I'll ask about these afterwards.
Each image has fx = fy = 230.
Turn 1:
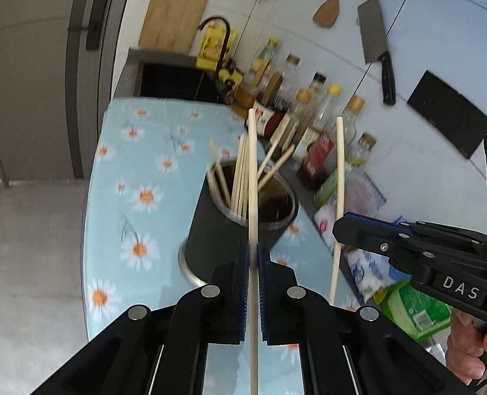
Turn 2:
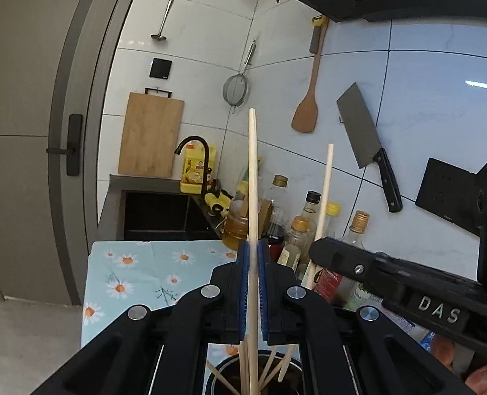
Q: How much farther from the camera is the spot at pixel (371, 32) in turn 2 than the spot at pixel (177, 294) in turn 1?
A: 9.0 cm.
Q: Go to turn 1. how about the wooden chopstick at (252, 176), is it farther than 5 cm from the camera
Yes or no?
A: Yes.
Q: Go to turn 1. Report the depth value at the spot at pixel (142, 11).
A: Roughly 71.7 cm.
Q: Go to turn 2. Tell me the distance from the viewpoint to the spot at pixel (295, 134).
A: Roughly 64.8 cm.
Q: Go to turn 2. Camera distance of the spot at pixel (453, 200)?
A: Roughly 26.5 cm.
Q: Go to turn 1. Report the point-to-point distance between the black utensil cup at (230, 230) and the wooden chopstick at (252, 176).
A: Roughly 10.4 cm.
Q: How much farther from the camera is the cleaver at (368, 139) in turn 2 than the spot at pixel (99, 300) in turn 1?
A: 17.3 cm.
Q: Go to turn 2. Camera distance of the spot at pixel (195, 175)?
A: Roughly 104.8 cm.
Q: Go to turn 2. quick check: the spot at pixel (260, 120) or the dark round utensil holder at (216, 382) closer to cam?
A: The dark round utensil holder at (216, 382).
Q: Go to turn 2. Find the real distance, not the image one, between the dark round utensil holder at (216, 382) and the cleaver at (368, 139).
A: Roughly 47.4 cm.
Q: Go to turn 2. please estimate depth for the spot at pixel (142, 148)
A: Roughly 95.5 cm.
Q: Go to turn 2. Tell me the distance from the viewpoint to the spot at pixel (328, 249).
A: Roughly 14.1 cm.
